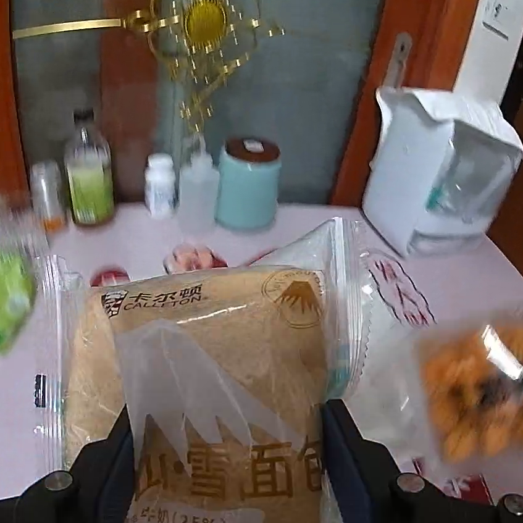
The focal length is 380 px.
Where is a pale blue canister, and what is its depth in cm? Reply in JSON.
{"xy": [249, 182], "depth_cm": 55.0}
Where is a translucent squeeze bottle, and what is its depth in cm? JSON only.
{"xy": [198, 191], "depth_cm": 54.7}
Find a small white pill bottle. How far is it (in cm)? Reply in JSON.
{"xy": [161, 185], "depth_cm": 56.7}
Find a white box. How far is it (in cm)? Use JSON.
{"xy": [436, 173], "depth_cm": 48.6}
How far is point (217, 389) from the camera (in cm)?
10.8
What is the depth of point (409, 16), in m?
0.448
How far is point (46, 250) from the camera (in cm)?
53.3
